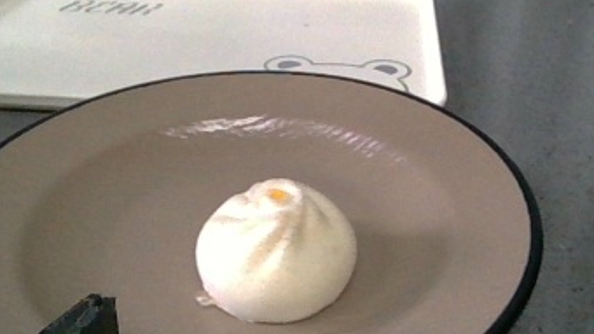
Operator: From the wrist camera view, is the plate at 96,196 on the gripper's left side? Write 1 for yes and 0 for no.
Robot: 1
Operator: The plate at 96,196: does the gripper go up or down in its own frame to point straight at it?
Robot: down
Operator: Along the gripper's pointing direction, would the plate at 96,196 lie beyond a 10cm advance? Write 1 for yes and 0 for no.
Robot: 1
